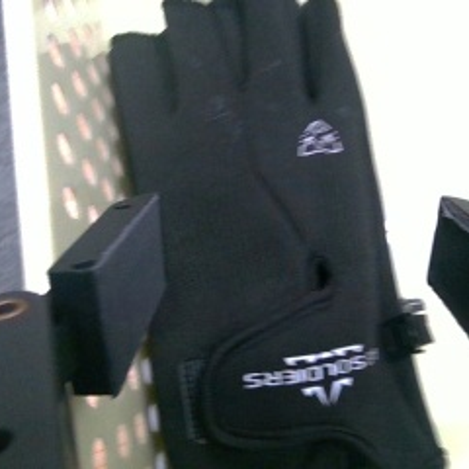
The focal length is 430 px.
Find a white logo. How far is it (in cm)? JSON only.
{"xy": [319, 141], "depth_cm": 16.2}
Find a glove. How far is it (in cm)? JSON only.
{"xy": [284, 395], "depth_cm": 13.6}
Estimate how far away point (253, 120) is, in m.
0.163
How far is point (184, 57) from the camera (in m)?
0.171
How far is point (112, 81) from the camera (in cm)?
17.0
